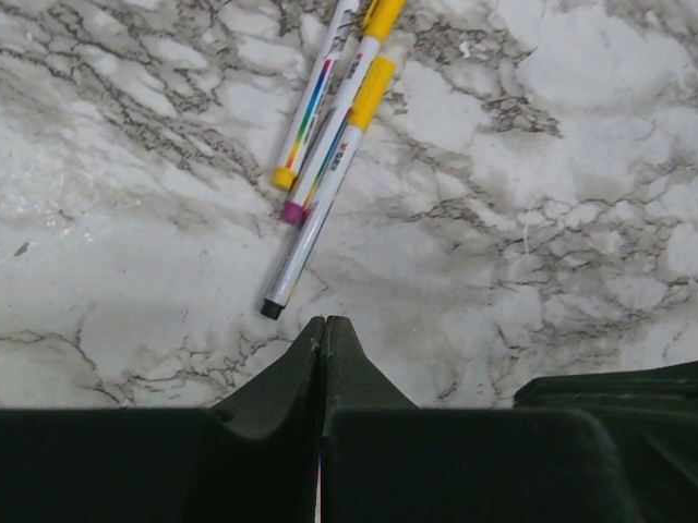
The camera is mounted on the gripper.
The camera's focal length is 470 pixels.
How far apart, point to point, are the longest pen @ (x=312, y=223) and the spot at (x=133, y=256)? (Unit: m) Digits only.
0.078

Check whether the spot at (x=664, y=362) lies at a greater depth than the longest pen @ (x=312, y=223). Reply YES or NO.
YES

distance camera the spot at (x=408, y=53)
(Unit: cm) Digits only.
25.3

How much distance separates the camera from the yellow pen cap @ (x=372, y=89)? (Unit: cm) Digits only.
23.0

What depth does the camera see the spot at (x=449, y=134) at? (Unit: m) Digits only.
0.267

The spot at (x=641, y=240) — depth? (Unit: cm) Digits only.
35.2

